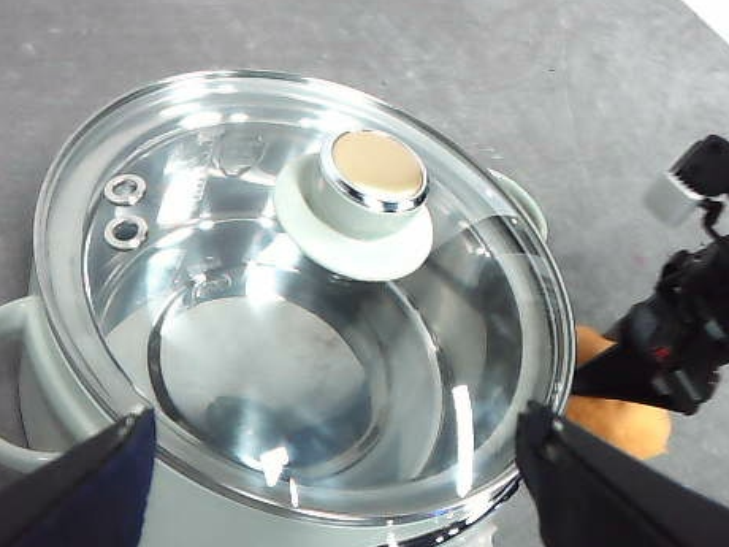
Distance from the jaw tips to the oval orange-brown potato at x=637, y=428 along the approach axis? 24.8cm
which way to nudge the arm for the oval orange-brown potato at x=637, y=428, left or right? Right
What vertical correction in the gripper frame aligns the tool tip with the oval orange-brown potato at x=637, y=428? Down by 15.4cm
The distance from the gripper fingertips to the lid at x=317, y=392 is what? 27.6cm
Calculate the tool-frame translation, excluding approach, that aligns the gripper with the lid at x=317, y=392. Left by 1.2cm; down by 12.8cm
